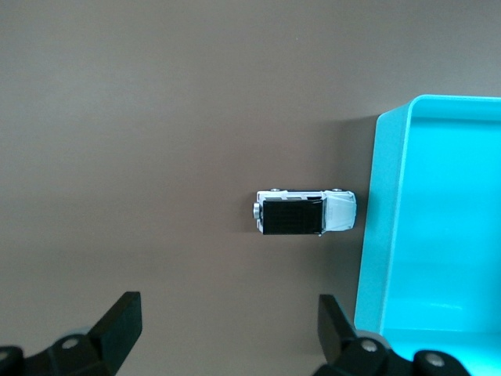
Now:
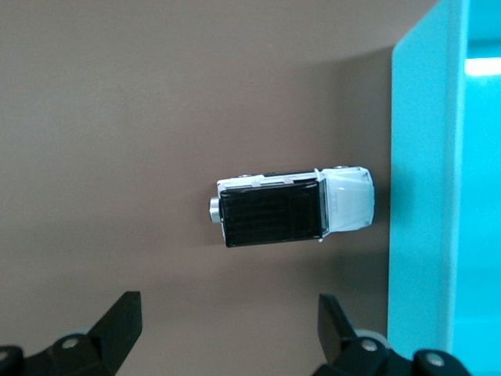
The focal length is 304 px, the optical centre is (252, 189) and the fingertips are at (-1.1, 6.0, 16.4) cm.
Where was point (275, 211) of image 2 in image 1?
[295, 215]
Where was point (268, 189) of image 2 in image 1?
[291, 202]
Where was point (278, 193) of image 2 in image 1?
[298, 204]
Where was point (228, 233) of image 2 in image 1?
[265, 226]
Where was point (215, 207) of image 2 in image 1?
[256, 209]
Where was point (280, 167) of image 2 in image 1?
[297, 185]
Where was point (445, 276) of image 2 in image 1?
[387, 266]
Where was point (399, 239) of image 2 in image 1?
[368, 237]
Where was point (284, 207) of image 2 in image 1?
[300, 214]
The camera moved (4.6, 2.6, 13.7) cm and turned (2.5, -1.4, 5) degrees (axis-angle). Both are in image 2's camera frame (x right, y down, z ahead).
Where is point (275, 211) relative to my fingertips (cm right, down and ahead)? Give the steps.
Match in image 1: (295, 215)
Lens distortion: small
With the camera's turn undone = (295, 215) rotated by (-2.5, 1.4, -5) degrees = (306, 224)
Parallax in x = 306 - 275 = 31 px
Pixels from centre = 306 - 252 = 54 px
Depth = (focal length · move right - pixels from centre · move ahead) / parallax = (304 · 4.6 - 54 · 13.7) / 31 = (1398.4 - 739.8) / 31 = 658.6 / 31 = 21.2 cm
Right of the camera = (x - centre x) · depth / focal length = (275 - 252) · 21.2 / 304 = 1.6 cm
Down from the camera = (y - centre y) · depth / focal length = (211 - 189) · 21.2 / 304 = 1.5 cm
From the fingertips = (right, down, depth) - fingertips = (1.6, 1.5, 21.2) - (-1.1, 6.0, 16.4) = (2.7, -4.5, 4.8) cm
Between the fingers? no
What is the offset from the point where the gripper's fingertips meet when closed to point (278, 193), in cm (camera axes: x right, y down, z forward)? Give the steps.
Match in image 1: (298, 204)
Lens distortion: small
With the camera's turn undone = (298, 204) rotated by (-2.5, 1.4, -5) degrees = (307, 213)
Parallax in x = 307 - 278 = 29 px
Pixels from centre = 307 - 252 = 55 px
Depth = (focal length · move right - pixels from centre · move ahead) / parallax = (304 · 4.6 - 55 · 13.7) / 29 = (1398.4 - 753.5) / 29 = 644.9 / 29 = 22.2 cm
Right of the camera = (x - centre x) · depth / focal length = (278 - 252) · 22.2 / 304 = 1.9 cm
Down from the camera = (y - centre y) · depth / focal length = (193 - 189) · 22.2 / 304 = 0.3 cm
From the fingertips = (right, down, depth) - fingertips = (1.9, 0.3, 22.2) - (-1.1, 6.0, 16.4) = (3.0, -5.7, 5.8) cm
Between the fingers? no
